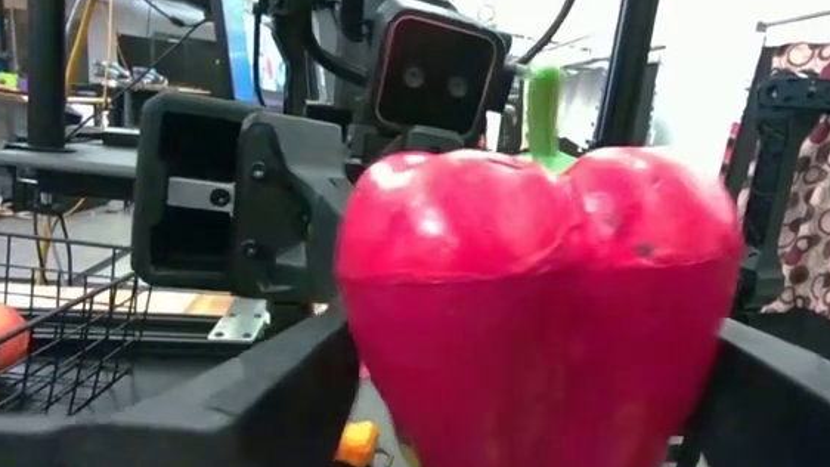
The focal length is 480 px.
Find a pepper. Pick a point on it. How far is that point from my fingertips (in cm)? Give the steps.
Where the fingertips would meet: pixel (513, 317), depth ≈ 11.0 cm
Pepper: pixel (539, 303), depth ≈ 6.7 cm
Forward = object depth − fingertip depth = 6.7 − 11.0 = -4.3 cm
Right of the fingertips ≈ 0.0 cm
Down from the fingertips ≈ -0.9 cm
Total distance = √(forward² + right² + down²) = √((-4.3)² + 0.0² + (-0.9)²) = 4.4 cm
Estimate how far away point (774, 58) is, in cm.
231.3
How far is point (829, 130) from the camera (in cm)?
209.7
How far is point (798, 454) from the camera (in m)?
0.07
